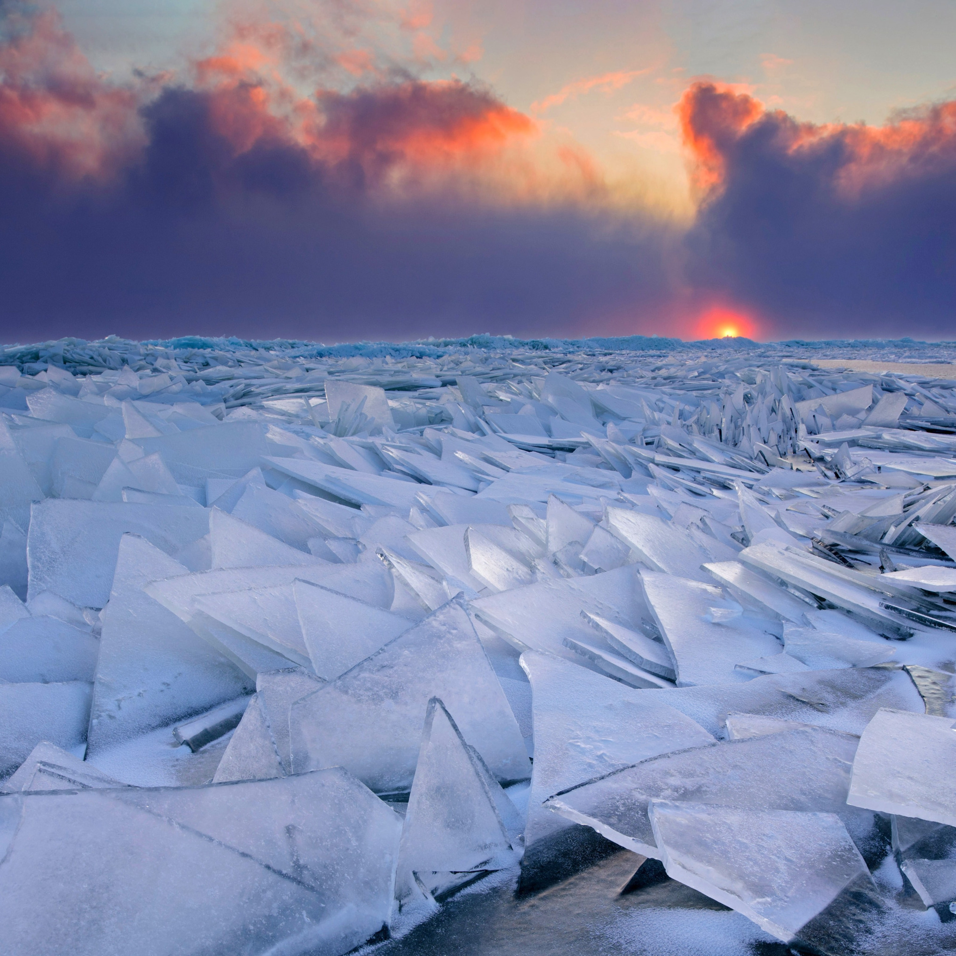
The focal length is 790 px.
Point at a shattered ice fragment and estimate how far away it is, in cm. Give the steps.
Position in the image: (722, 783)
Edge pixels: (550, 806), (851, 763)
Size in the image = √((851 - 550)² + (806 - 763)²) = 304 px
Actual size ≈ 62.0 cm
Depth = focal length · actual size / size in the image = 790 · 62.0 / 304 = 161.1 cm
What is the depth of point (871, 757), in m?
1.576
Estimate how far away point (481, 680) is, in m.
1.888
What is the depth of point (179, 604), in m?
2.220
